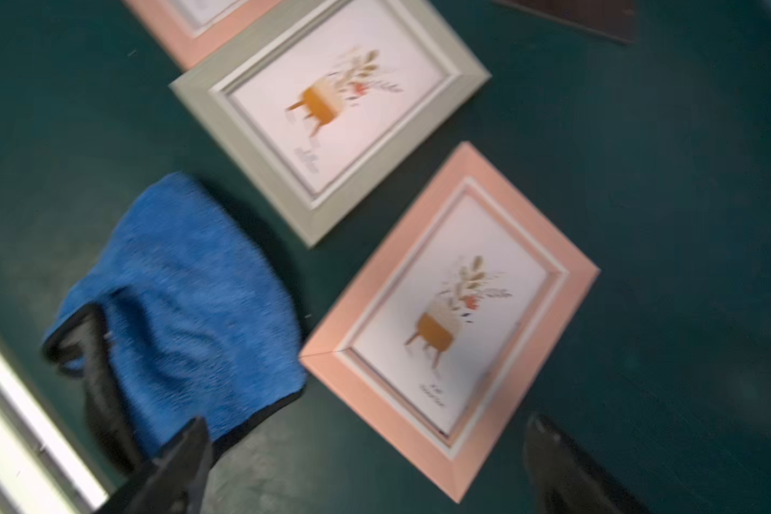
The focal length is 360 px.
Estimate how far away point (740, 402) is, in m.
0.328
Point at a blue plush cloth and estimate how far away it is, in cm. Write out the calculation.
Location: (187, 290)
Endpoints: (111, 237), (251, 414)
Apparent span = sqrt((251 - 111)^2 + (414 - 237)^2) = 226 px
Actual span ≈ 13.3 cm
Depth = focal length * actual span / apparent span = 360 * 13.3 / 226 = 21.2 cm
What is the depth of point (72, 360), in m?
0.210
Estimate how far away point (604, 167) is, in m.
0.338
